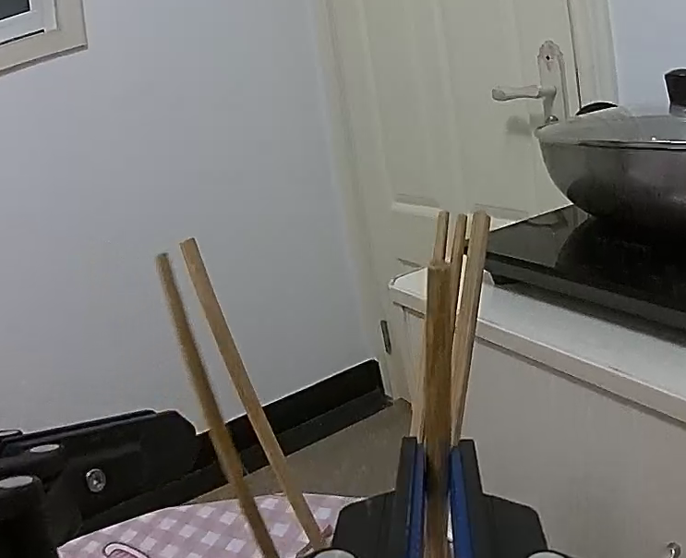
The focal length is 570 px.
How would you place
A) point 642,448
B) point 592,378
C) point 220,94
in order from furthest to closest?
point 220,94, point 592,378, point 642,448

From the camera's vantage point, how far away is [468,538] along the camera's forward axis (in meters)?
0.08

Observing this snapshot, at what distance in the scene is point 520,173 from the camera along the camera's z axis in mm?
1068

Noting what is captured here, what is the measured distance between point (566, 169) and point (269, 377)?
4.599 ft

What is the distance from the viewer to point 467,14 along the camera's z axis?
105.9 cm

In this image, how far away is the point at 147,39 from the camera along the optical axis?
140.8cm

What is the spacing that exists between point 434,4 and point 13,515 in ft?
4.15

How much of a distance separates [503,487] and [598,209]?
28.9 cm

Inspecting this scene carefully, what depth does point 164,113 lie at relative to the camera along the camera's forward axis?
147.6 centimetres

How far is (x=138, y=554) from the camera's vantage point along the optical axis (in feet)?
1.23

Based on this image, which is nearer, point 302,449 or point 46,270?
point 46,270

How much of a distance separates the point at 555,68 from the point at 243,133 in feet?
3.12

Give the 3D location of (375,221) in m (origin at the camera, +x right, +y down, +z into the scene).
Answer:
(0.092, -0.168, 1.655)

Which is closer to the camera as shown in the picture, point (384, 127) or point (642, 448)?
point (642, 448)

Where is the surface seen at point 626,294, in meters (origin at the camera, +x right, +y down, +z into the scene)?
(0.213, 0.010, 0.394)

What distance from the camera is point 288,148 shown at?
165.4 centimetres

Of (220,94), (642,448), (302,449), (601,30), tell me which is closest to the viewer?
(642,448)

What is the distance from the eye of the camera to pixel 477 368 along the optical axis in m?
0.51

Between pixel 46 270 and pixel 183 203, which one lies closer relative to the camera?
pixel 46 270

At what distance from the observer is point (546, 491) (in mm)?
466

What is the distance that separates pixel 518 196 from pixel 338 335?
0.91 metres

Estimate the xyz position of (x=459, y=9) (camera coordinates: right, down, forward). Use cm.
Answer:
(22.2, -56.0, 107.3)

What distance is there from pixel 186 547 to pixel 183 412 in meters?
1.35
